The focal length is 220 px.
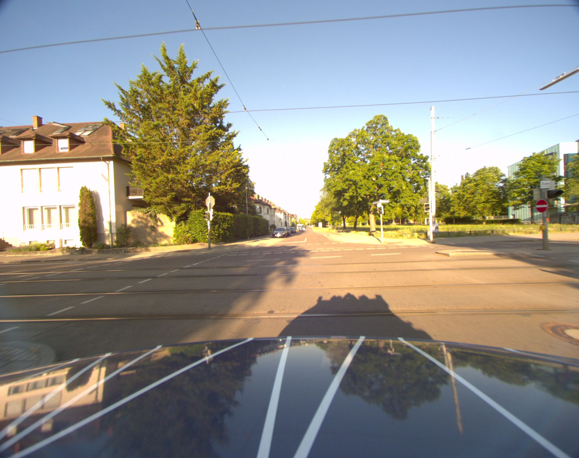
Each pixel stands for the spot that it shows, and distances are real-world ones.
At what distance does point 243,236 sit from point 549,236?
27.8m

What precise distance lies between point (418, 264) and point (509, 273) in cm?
248

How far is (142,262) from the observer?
11840 mm

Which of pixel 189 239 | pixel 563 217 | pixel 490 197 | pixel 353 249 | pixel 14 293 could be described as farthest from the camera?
pixel 490 197

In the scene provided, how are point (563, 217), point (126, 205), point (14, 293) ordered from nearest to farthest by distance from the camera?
1. point (14, 293)
2. point (126, 205)
3. point (563, 217)

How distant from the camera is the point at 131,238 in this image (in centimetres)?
1838

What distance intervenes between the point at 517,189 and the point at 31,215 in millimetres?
56235

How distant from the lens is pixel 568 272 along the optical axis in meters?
6.36

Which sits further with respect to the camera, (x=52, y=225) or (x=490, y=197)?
(x=490, y=197)

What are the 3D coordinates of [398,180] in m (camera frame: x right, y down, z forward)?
(9.98, -4.38, 19.71)

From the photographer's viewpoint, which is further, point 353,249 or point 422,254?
point 353,249

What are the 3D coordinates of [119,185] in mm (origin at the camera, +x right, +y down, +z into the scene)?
(-14176, -3596, 18038)

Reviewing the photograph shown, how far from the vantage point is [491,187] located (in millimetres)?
37086

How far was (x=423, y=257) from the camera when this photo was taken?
9.97m

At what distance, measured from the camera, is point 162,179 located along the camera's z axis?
15400 mm

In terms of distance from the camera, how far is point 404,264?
27.8ft

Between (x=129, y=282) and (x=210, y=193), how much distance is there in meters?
11.8

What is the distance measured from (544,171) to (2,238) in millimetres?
59875

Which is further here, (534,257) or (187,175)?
(187,175)

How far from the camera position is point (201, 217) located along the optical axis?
17.6 meters

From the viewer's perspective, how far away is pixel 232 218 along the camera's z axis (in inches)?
842

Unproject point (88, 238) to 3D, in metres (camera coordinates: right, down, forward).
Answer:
(-15.47, 0.77, 16.68)

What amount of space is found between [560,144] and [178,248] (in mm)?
64470
